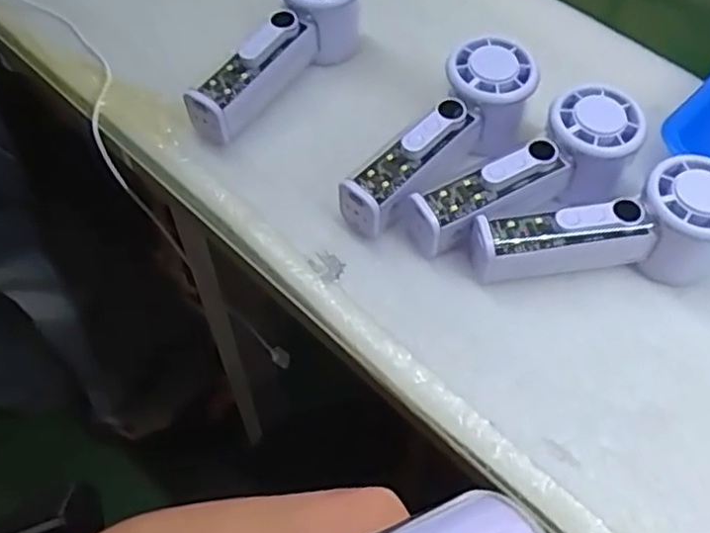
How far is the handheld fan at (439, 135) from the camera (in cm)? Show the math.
Opposite edges: (525, 49), (363, 236)
True size ≈ 15.4 cm
Size in the image = √((525 − 363)² + (236 − 49)²) = 247 px
Focal length ≈ 690 px
Distance = focal length × true size ÷ size in the image = 690 × 15.4 ÷ 247 = 43.0 cm
